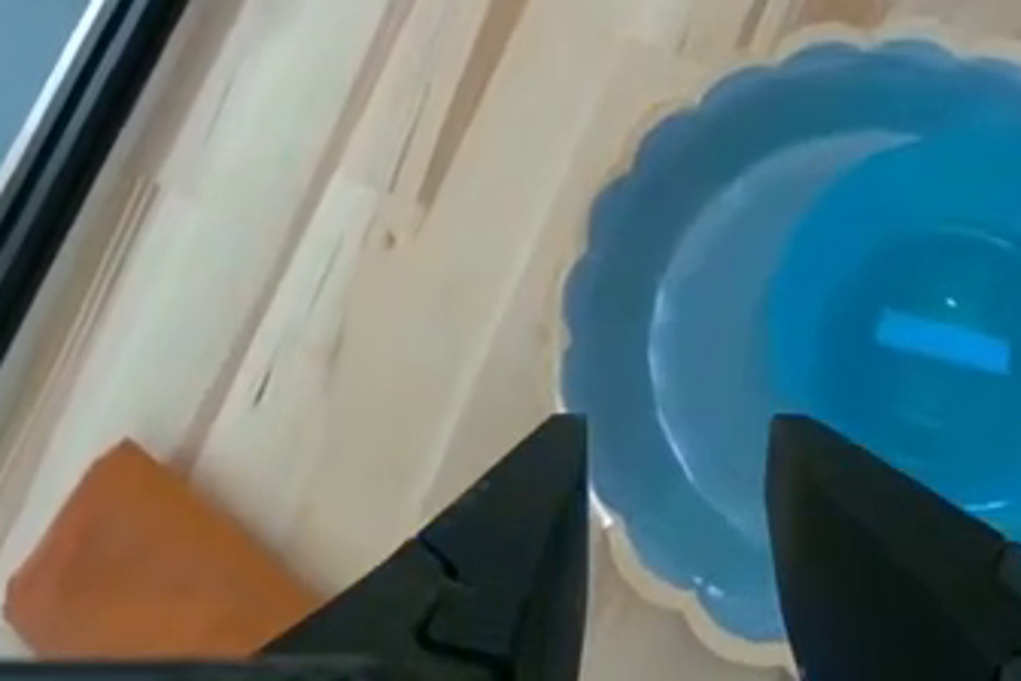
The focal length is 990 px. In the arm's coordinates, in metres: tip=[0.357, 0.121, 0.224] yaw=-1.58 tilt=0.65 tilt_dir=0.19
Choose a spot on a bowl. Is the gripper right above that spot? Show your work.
Bowl: pixel (891, 226)
Going straight down, the gripper lands at: (745, 547)
Offset right in the image ≈ 0.056 m
Offset up in the image ≈ 0.110 m
Image right, in the arm's axes = (cos(yaw), sin(yaw)) = (cos(-1.58), sin(-1.58)) = (-0.009, -1.000)
Image up, in the arm's axes = (-sin(yaw), cos(yaw)) = (1.000, -0.009)
Move = offset right × image right + offset up × image up = 0.056 × (-0.009, -1.000) + 0.110 × (1.000, -0.009) = (0.109, -0.057) m
Goal = tip + move = (0.357, 0.121) + (0.109, -0.057) = (0.466, 0.064) m
Length of the move = √(0.109² + (-0.057)²) = 0.123 m
Lined up (within 0.02 m)? 0.123 ≥ 0.02, so no
